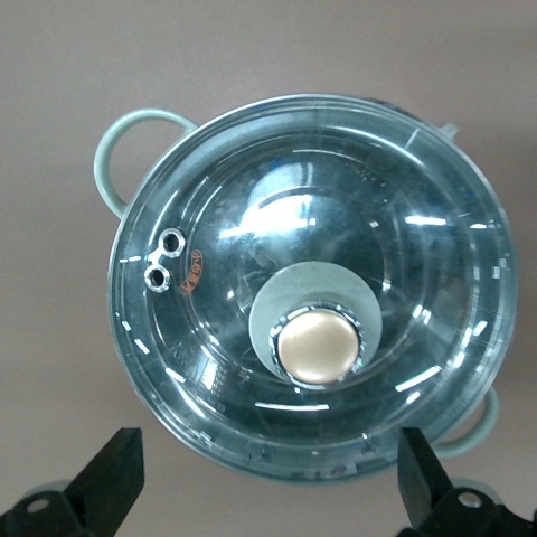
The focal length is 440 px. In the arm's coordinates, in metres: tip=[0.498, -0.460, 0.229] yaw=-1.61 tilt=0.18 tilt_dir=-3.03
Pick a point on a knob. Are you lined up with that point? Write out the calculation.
Knob: pixel (320, 345)
Where the gripper would land: (274, 374)
Offset right in the image ≈ 0.022 m
Offset up in the image ≈ 0.019 m
Image right, in the arm's axes = (cos(yaw), sin(yaw)) = (cos(-1.61), sin(-1.61)) = (-0.039, -0.999)
Image up, in the arm's axes = (-sin(yaw), cos(yaw)) = (0.999, -0.039)
Move = offset right × image right + offset up × image up = 0.022 × (-0.039, -0.999) + 0.019 × (0.999, -0.039) = (0.018, -0.023) m
Target = tip + move = (0.498, -0.460) + (0.018, -0.023) = (0.516, -0.483) m
Length of the move = √(0.018² + (-0.023)²) = 0.029 m
Lined up (within 0.02 m)? 0.029 ≥ 0.02, so no
